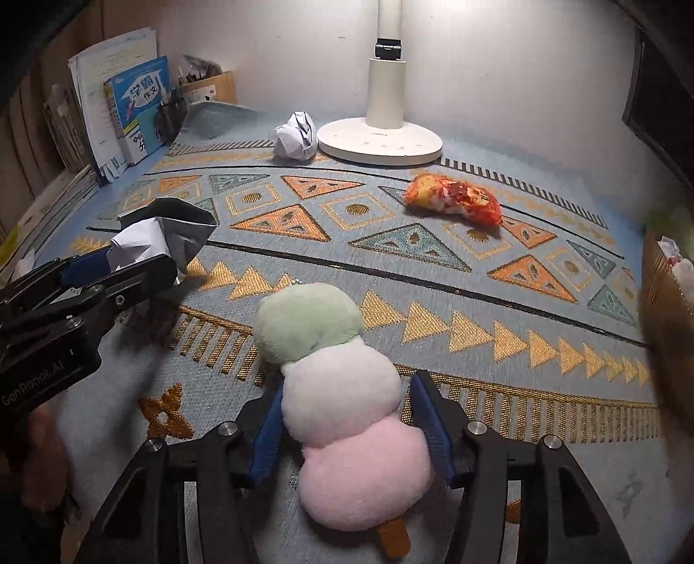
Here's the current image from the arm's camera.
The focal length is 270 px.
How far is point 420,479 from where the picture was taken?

roughly 77mm

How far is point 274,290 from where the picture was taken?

roughly 157mm

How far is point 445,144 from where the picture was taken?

roughly 301mm

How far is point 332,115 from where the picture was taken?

roughly 347mm

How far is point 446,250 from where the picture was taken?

roughly 178mm

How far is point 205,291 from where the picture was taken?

roughly 156mm

